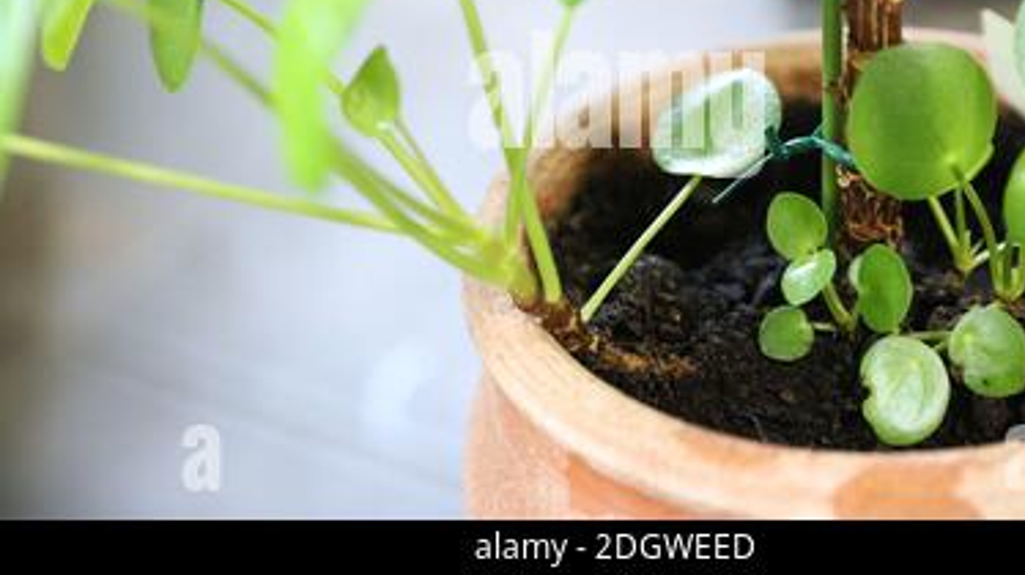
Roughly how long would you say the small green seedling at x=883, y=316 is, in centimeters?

Best guess, 6.2 centimeters.

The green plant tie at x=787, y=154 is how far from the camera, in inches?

Roughly 23.3 inches.

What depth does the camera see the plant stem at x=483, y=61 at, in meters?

It's 0.521 meters away.

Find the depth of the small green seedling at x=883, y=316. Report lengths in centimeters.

The depth is 56.5 centimeters.

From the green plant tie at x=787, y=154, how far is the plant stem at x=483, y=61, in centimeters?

I get 9.9 centimeters.

